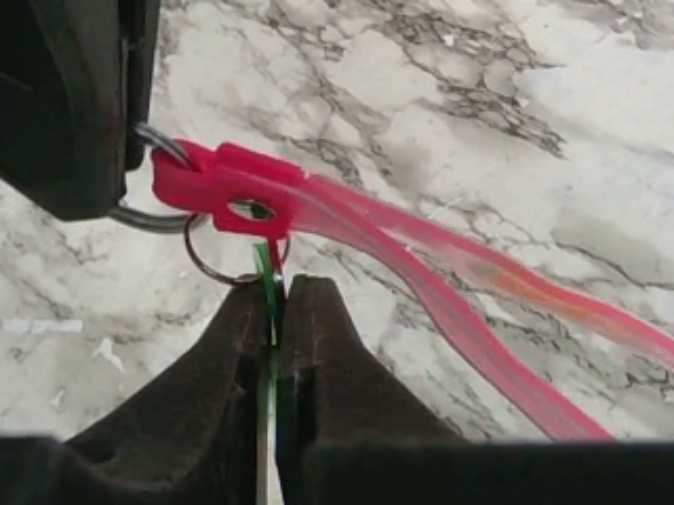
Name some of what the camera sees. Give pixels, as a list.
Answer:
- green key (266, 264)
- keyring (213, 186)
- pink strip (504, 278)

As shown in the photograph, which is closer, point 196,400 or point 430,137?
point 196,400

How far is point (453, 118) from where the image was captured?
0.384 m

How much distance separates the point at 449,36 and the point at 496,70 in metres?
0.033

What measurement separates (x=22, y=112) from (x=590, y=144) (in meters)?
0.301

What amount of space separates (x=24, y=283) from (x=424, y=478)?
351mm

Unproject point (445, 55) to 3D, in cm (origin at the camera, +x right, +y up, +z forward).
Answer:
(5.4, 9.8, 40.8)

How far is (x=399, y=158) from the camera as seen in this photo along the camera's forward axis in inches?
14.72

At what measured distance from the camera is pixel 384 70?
406mm

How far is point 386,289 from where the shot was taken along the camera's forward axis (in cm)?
33.7

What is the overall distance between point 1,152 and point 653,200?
290mm

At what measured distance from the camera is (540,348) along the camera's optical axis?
0.316 m

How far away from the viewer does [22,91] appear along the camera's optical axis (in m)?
0.107

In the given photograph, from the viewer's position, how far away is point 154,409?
0.286 feet

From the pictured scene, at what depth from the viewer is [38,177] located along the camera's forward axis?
0.414 feet

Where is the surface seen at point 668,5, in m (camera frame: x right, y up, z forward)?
(0.168, 0.125, 0.412)

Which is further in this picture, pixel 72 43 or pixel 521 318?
pixel 521 318
